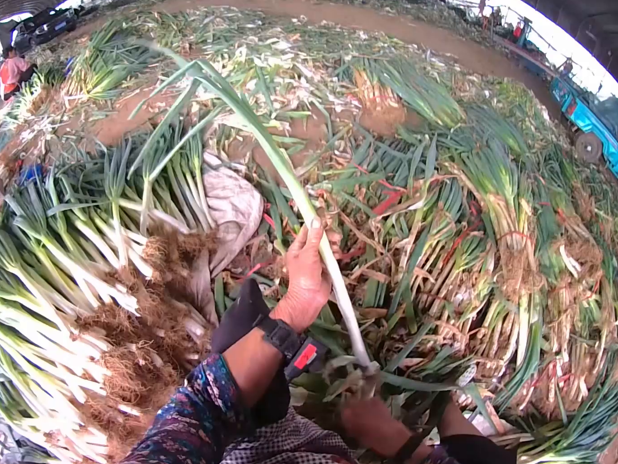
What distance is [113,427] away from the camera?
1.230 feet

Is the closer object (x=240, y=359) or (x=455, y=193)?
(x=240, y=359)

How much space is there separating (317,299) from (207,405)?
0.21 meters

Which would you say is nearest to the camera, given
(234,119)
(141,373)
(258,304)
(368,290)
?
(258,304)

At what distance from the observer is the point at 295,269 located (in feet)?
1.30

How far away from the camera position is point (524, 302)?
28.45 inches

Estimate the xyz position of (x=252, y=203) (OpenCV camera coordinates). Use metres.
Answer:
(-0.215, -0.109, 1.030)

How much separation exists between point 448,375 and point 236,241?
856 mm

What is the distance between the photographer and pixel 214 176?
112.6 cm

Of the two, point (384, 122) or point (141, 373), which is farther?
point (384, 122)

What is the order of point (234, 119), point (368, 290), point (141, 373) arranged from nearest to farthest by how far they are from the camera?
point (141, 373) < point (368, 290) < point (234, 119)

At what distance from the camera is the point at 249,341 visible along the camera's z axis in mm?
353

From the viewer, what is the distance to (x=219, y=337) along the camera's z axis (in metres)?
0.41

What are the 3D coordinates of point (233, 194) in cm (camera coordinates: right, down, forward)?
(-28.9, -14.6, 103.6)

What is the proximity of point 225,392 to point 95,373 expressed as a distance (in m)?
0.41

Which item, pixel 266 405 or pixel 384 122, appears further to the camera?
pixel 384 122

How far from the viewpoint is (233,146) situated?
1246 mm

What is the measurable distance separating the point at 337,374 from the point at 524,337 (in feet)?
2.28

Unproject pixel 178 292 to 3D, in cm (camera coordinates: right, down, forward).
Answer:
(-43.1, 20.1, 83.1)

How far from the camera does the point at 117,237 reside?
2.149 feet

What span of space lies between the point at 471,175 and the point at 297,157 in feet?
2.59

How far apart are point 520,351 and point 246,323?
36.88 inches

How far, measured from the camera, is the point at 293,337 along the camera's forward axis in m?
0.37
